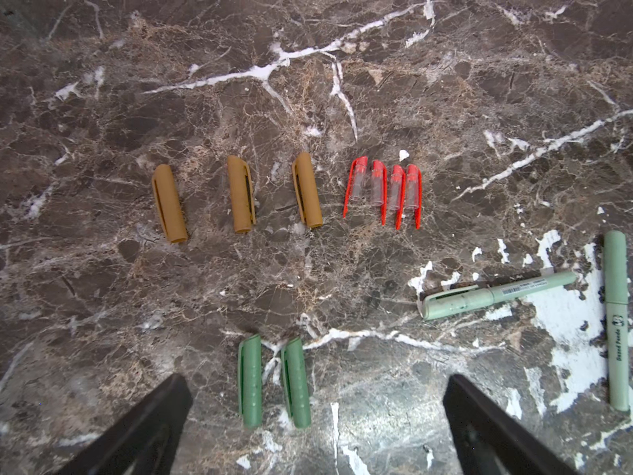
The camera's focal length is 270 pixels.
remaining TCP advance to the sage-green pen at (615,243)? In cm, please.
13.9

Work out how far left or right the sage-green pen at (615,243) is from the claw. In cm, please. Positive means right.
26.4

